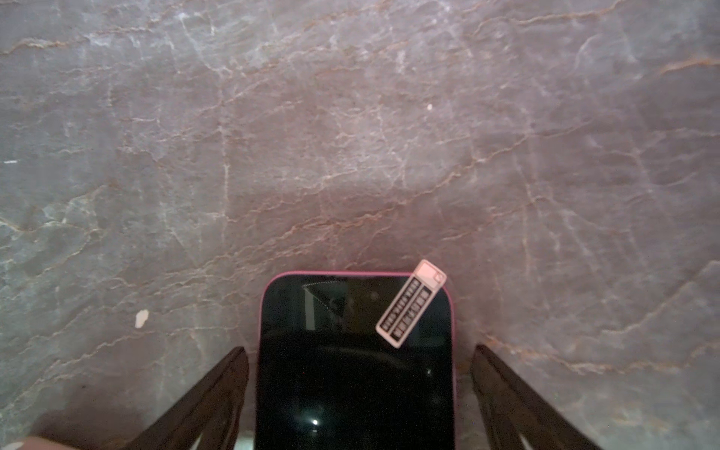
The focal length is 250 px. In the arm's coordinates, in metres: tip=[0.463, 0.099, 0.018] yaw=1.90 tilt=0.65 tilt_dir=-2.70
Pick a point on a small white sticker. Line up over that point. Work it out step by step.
Small white sticker: pixel (408, 305)
Spot straight below the gripper: (357, 364)
Error right in the image ≈ 0.019 m
Error up in the image ≈ 0.021 m
Image right, in the arm's axes = (cos(yaw), sin(yaw)) = (cos(1.90), sin(1.90)) = (-0.323, 0.946)
Image up, in the arm's axes = (-sin(yaw), cos(yaw)) = (-0.946, -0.323)
Move = error right · image right + error up · image up = 0.019 · (-0.323, 0.946) + 0.021 · (-0.946, -0.323) = (-0.026, 0.011) m
New position = tip + move = (0.463, 0.099) + (-0.026, 0.011) = (0.437, 0.110) m
Distance to move = √((-0.026)² + 0.011²) = 0.028 m
Already lined up (within 0.02 m)? 0.028 ≥ 0.02, so no
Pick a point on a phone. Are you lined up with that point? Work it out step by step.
Phone: pixel (348, 391)
Spot straight below the gripper: (357, 364)
Error right in the image ≈ -0.004 m
Error up in the image ≈ -0.007 m
Image right, in the arm's axes = (cos(yaw), sin(yaw)) = (cos(1.90), sin(1.90)) = (-0.323, 0.946)
Image up, in the arm's axes = (-sin(yaw), cos(yaw)) = (-0.946, -0.323)
Move = error right · image right + error up · image up = -0.004 · (-0.323, 0.946) + (-0.007) · (-0.946, -0.323) = (0.008, -0.002) m
New position = tip + move = (0.463, 0.099) + (0.008, -0.002) = (0.471, 0.097) m
Distance to move = √(0.008² + (-0.002)²) = 0.008 m
Lined up (within 0.02 m)? 0.008 < 0.02, so yes
